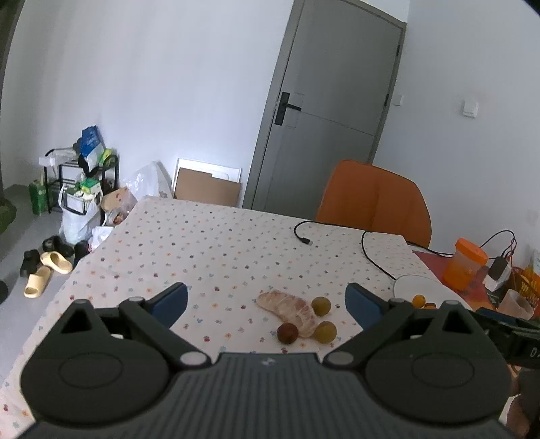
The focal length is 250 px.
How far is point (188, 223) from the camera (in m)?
0.472
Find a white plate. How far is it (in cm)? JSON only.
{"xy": [417, 284], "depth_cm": 40.4}
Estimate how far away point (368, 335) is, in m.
0.069
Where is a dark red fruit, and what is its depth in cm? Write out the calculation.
Pixel: (287, 333)
Edge pixels: (279, 341), (295, 325)
Size in pixels = √((295 - 279)² + (341 - 325)²) = 23 px
True size ≈ 2.5 cm
Depth = focal length × true size / size in pixels = 250 × 2.5 / 23 = 27.2 cm
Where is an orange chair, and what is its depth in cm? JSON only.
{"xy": [375, 199], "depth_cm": 83.8}
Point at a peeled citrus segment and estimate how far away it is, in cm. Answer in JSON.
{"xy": [290, 310], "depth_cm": 30.9}
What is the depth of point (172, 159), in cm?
164.8
